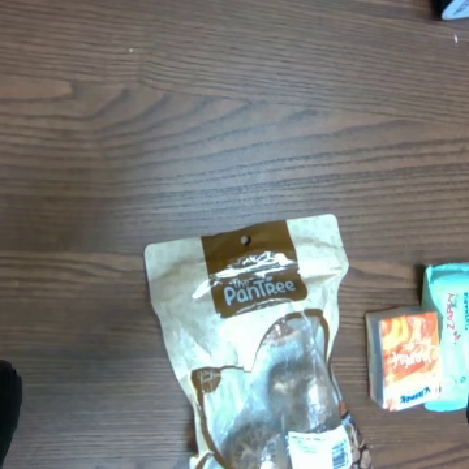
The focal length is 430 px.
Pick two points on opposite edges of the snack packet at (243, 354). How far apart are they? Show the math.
Actual size ≈ 12.9 cm
Edges: (172, 364), (333, 342)
Size in the image = √((333 - 172)² + (364 - 342)²) = 162 px
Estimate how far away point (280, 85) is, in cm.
33.2
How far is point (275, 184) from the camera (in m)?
0.334
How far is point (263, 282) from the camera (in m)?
0.311
